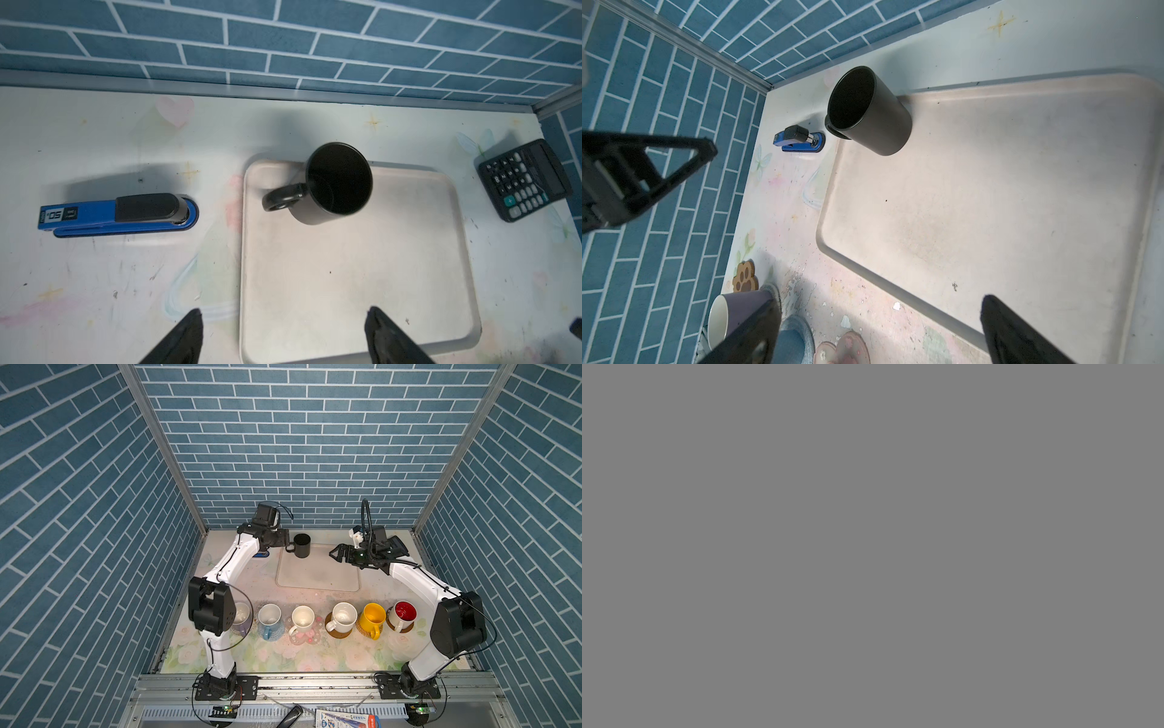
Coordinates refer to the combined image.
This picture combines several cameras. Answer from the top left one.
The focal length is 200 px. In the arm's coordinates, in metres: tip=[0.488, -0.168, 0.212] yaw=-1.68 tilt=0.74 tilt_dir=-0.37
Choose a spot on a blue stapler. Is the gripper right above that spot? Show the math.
Blue stapler: pixel (120, 214)
Spot straight below the gripper: (248, 273)
Error right in the image ≈ -0.139 m
Error up in the image ≈ 0.064 m
Image right, in the arm's axes = (cos(yaw), sin(yaw)) = (cos(-1.68), sin(-1.68)) = (-0.109, -0.994)
Image up, in the arm's axes = (-sin(yaw), cos(yaw)) = (0.994, -0.109)
Move = error right × image right + error up × image up = -0.139 × (-0.109, -0.994) + 0.064 × (0.994, -0.109) = (0.079, 0.131) m
Goal = tip + move = (0.488, -0.168) + (0.079, 0.131) = (0.567, -0.037) m
Length of the move = √(0.079² + 0.131²) = 0.153 m
Lined up (within 0.02 m)? 0.153 ≥ 0.02, so no
